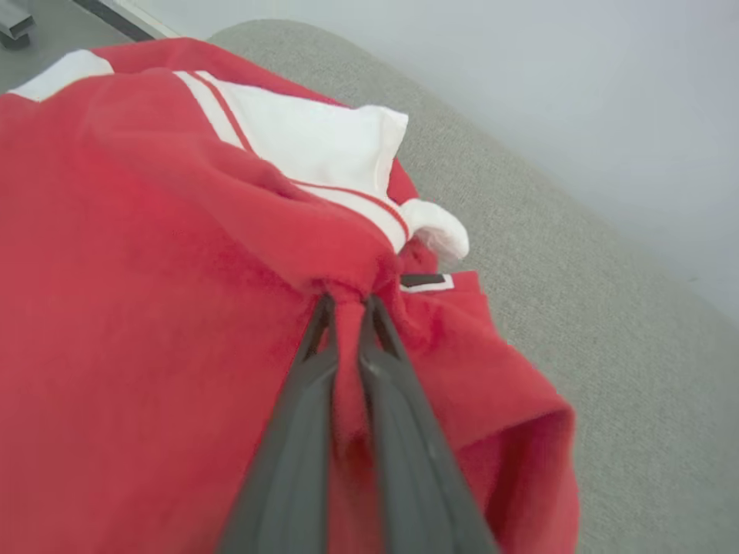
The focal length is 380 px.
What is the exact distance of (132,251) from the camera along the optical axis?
0.429 ft

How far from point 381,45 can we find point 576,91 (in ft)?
0.649

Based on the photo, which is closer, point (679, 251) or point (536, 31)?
point (536, 31)

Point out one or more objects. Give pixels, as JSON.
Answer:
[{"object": "red garment", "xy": [135, 307]}]

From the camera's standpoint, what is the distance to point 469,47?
36.9cm

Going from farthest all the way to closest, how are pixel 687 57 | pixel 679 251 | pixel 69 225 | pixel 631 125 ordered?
pixel 679 251, pixel 631 125, pixel 687 57, pixel 69 225

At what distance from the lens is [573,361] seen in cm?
21.6

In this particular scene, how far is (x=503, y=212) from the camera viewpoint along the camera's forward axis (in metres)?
0.245

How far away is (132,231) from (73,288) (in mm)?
29

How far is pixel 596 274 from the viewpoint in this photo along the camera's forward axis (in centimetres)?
25.6

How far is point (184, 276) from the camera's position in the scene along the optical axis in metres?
0.131

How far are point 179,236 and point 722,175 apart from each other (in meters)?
0.477

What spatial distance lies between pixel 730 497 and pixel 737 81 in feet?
1.030

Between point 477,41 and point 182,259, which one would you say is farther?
point 477,41

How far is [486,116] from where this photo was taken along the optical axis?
415 mm

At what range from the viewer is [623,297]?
256 millimetres

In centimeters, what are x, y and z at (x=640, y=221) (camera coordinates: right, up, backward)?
(30.4, 6.3, -44.0)

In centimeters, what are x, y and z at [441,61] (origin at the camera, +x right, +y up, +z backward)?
(7.2, 22.0, -38.9)
